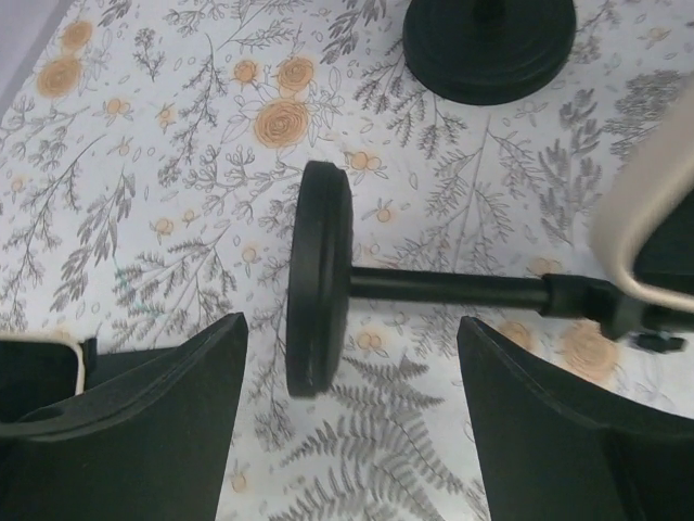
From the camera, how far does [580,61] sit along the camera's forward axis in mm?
297

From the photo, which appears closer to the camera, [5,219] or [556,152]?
[556,152]

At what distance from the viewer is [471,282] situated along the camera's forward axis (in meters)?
0.225

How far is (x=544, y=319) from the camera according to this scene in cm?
25.5

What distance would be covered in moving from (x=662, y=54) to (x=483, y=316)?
0.670 ft

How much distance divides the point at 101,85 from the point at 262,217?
0.188 metres

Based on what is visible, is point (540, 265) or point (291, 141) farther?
point (291, 141)

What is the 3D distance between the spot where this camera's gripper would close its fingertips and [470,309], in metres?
0.134

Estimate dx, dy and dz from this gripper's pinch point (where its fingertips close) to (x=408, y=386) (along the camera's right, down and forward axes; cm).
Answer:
(3.2, 5.0, 11.0)

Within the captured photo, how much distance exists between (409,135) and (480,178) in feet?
0.183

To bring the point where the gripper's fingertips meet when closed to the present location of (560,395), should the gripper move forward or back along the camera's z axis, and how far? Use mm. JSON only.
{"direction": "back", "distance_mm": 67}

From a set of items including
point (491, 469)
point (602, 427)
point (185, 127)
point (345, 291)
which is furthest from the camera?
point (185, 127)

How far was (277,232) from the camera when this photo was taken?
30.3cm

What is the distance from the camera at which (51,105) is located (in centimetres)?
37.5

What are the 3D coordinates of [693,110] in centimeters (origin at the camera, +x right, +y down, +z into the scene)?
(5.3, -2.3, 6.9)

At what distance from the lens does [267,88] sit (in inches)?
13.33

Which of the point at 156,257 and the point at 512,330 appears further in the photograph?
the point at 156,257

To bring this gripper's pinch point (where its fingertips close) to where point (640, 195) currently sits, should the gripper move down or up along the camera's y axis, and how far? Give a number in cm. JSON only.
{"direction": "up", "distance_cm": 3.1}

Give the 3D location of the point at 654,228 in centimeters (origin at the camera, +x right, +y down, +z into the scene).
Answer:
(5.2, -0.5, 7.6)

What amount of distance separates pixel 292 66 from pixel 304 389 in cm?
24.3

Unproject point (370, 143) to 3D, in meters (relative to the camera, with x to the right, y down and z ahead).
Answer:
(0.016, -0.077, 0.309)

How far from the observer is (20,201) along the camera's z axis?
35.3 centimetres

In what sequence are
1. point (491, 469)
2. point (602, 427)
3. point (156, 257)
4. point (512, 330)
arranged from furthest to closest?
point (156, 257), point (512, 330), point (491, 469), point (602, 427)

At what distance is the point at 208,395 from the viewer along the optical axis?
112 millimetres

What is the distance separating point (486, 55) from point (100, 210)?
0.284m

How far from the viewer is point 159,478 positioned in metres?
0.086
